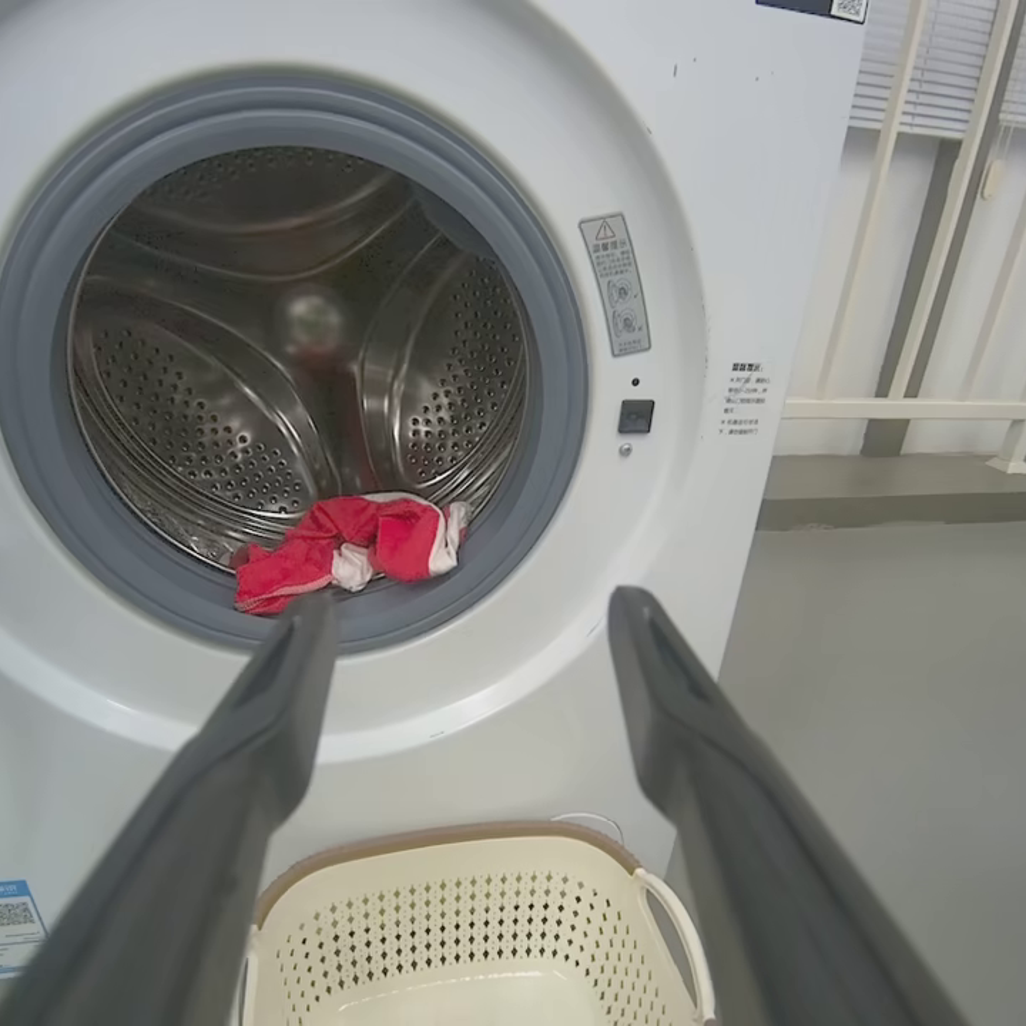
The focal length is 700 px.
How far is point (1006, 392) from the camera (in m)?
1.516
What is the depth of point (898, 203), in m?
1.362
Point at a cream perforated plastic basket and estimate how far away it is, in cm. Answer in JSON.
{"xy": [479, 924], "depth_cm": 54.0}
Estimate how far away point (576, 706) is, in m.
0.502
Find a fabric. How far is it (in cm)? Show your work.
Pixel: (365, 536)
Opposite edges: (237, 571), (466, 518)
Apparent size = sqrt((466 - 237)**2 + (571 - 518)**2) = 235 px
Actual size ~ 16.1 cm
Distance = focal length * actual size / apparent size = 700 * 16.1 / 235 = 48.0 cm
